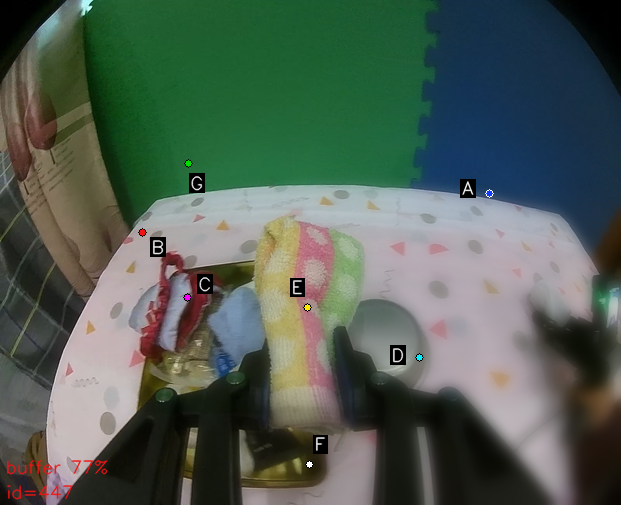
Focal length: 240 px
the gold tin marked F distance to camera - 0.164 m
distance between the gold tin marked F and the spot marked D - 0.145 m
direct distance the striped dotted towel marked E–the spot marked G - 0.523 m
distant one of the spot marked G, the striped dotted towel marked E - the spot marked G
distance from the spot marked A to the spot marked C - 0.628 m
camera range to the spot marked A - 0.425 m
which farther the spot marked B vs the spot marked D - the spot marked B
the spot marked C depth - 0.205 m
